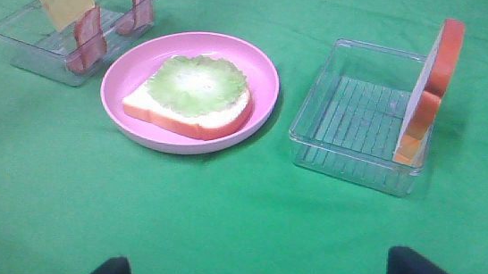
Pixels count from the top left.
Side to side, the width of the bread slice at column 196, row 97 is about 13 cm.
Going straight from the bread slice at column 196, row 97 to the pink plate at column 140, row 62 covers 12 cm.
